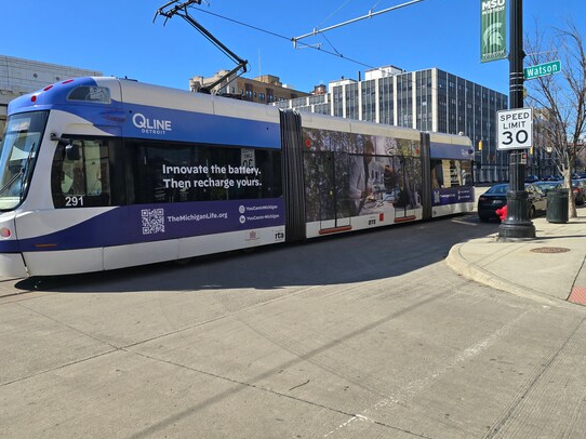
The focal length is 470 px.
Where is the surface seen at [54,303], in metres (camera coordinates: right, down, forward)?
(-3.65, 1.28, 7.36)

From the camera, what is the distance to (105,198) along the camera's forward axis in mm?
8506

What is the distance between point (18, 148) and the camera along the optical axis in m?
8.24

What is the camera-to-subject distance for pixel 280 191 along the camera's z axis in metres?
11.9

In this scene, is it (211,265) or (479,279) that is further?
(211,265)

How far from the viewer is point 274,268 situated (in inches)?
387

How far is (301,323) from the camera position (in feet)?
19.6

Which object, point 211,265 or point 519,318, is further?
point 211,265

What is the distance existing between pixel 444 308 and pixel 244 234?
5600 millimetres

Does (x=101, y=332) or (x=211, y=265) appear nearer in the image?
(x=101, y=332)

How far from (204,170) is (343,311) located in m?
5.04

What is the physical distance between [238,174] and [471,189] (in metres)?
14.5

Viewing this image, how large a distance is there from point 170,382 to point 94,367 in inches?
37.0

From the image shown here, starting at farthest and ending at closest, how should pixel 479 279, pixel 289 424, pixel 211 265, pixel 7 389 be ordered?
1. pixel 211 265
2. pixel 479 279
3. pixel 7 389
4. pixel 289 424

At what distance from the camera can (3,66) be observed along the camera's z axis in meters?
35.8

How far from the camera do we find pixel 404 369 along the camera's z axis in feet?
14.6

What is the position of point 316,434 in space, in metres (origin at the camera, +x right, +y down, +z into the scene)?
(0.16, 1.50, 3.31)

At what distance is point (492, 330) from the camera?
5564 millimetres

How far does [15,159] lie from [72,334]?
13.3 ft

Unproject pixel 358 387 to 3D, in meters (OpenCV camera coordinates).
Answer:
(0.56, 1.45, 4.06)

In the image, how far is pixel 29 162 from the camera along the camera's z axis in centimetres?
795

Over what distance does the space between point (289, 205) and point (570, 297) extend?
275 inches

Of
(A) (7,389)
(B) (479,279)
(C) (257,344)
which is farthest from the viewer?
(B) (479,279)
